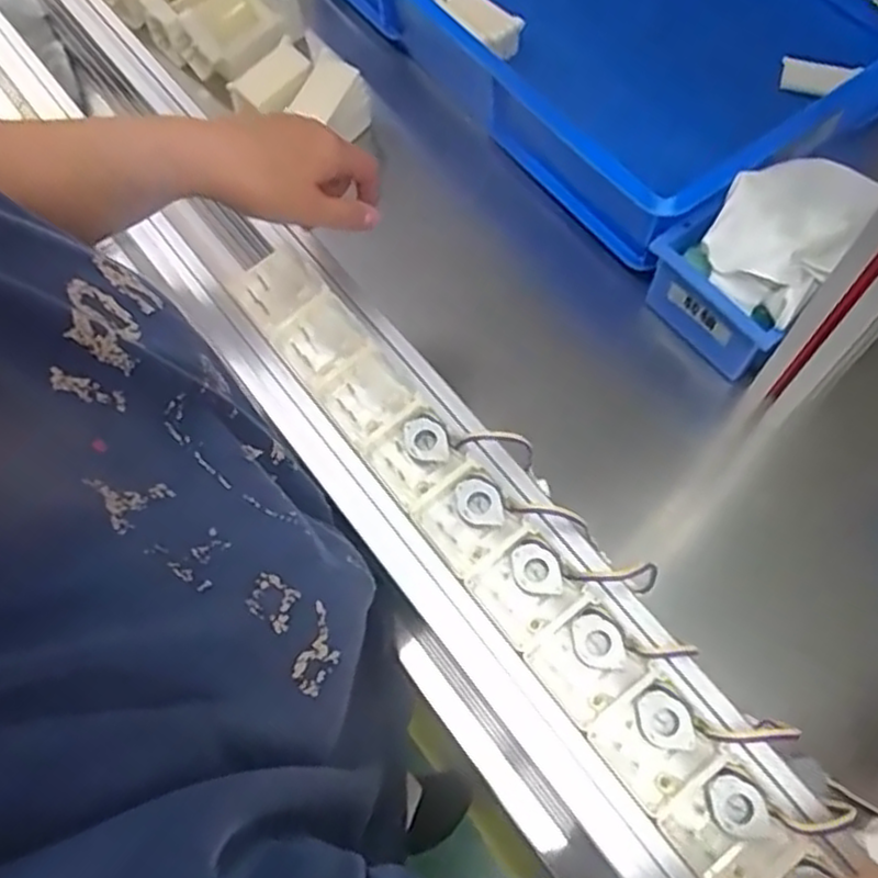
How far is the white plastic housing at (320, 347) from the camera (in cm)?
49.5
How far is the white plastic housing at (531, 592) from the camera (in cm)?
42.7
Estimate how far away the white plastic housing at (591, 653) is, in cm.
41.0
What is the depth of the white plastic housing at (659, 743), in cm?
39.3
